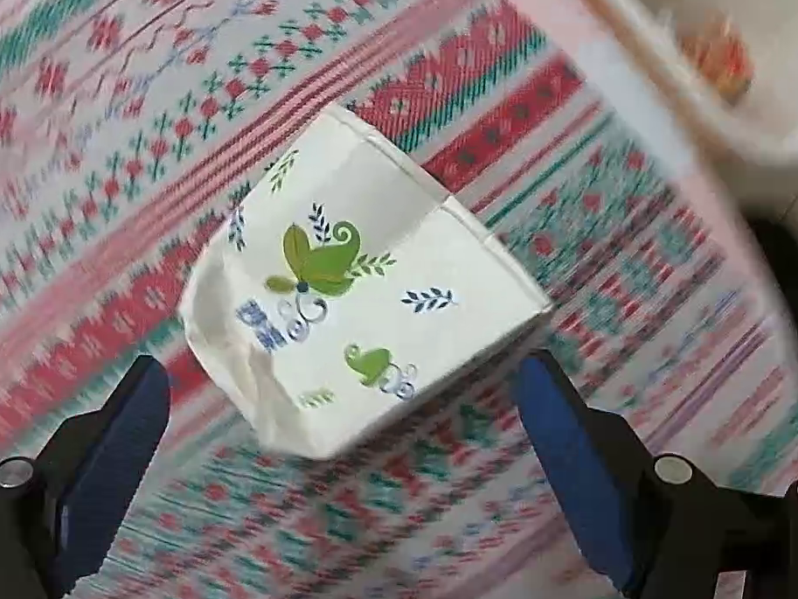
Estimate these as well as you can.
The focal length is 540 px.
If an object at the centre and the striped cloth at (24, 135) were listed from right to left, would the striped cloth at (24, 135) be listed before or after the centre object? after
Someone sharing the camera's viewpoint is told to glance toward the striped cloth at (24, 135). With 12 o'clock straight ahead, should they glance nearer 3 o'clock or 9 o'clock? 9 o'clock
